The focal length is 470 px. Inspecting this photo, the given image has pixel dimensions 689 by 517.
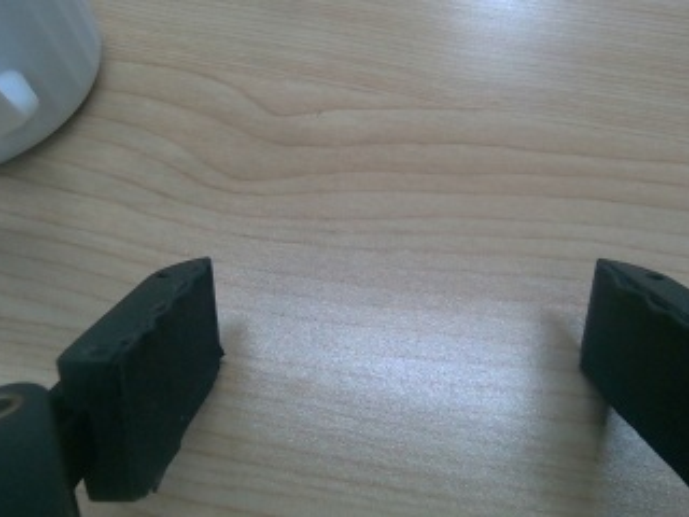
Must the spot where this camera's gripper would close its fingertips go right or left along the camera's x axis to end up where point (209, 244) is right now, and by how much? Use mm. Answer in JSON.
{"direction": "left", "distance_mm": 47}

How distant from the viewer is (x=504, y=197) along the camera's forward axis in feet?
0.402

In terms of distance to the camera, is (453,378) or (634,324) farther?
(453,378)

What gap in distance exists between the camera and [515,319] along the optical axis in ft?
0.351

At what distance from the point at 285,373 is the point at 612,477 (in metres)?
0.070

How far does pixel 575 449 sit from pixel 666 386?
1.28 inches

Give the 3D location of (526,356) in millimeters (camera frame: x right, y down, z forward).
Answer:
(41, 22, 103)

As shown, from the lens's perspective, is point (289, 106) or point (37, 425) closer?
point (37, 425)

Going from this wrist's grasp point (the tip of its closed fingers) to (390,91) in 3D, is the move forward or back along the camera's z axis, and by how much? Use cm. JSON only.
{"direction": "forward", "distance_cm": 3.0}

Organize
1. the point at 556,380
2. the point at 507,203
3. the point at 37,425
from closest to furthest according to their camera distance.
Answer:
1. the point at 37,425
2. the point at 556,380
3. the point at 507,203

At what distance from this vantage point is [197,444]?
0.097 meters

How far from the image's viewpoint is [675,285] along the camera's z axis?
7.5 cm

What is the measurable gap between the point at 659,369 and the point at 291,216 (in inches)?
3.38

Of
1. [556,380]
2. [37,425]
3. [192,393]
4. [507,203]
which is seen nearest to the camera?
[37,425]

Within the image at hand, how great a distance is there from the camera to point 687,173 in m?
0.124

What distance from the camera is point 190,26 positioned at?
159 mm

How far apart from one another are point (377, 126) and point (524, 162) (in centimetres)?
4.2

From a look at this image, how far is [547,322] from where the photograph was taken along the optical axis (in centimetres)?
10.6

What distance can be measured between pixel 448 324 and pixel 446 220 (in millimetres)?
28

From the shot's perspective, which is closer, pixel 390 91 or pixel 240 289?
pixel 240 289

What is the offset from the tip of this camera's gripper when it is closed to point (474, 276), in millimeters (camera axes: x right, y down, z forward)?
(19, -2, 0)

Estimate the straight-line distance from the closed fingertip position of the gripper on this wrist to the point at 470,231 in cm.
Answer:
2.4

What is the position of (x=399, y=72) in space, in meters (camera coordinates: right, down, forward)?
(0.017, -0.058, 0.145)

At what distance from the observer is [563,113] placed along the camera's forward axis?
5.33 inches

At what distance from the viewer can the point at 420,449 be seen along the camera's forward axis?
95mm

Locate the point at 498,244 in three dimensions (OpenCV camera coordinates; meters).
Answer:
(0.039, -0.004, 0.116)

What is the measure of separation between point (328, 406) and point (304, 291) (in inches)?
1.07
